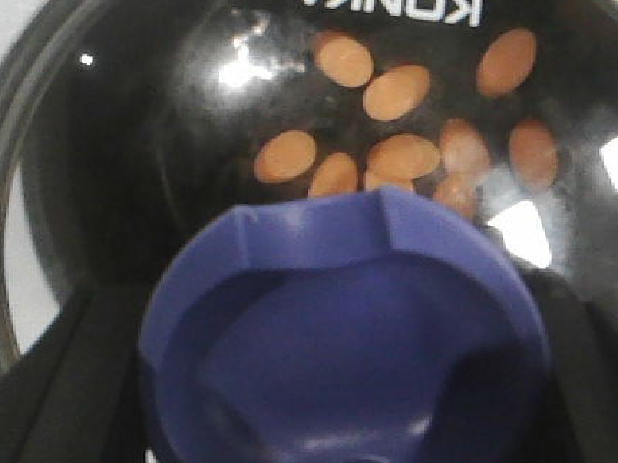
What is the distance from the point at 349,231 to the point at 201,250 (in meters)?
0.02

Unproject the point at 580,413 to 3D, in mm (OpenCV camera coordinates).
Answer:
(33, 22, 86)

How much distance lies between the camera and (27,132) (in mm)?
186

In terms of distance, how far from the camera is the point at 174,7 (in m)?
0.19

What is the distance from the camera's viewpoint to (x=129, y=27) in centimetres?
18.8

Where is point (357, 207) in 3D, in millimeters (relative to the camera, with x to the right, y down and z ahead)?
(6, -3, 87)

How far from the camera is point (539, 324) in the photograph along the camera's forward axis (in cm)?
8.9

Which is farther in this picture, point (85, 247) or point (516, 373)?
point (85, 247)

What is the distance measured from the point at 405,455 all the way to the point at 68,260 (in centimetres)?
16.1

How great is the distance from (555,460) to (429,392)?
0.02 metres

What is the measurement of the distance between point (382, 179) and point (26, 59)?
0.10m

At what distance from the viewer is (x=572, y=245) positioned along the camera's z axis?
0.679 feet

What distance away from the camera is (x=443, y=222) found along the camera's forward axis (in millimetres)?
88

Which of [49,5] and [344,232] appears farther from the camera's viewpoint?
[49,5]

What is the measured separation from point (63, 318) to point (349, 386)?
0.131 feet

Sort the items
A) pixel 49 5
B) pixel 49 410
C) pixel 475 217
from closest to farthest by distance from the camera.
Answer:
pixel 49 410 < pixel 49 5 < pixel 475 217

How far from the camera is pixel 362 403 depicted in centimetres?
9.4

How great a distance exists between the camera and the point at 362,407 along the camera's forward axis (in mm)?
94

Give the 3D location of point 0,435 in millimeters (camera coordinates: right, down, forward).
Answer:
(-33, 22, 80)

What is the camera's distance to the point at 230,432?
0.307ft

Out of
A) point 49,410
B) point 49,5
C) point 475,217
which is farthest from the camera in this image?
point 475,217

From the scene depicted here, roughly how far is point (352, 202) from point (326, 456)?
3.3cm

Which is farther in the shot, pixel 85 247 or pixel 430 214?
pixel 85 247
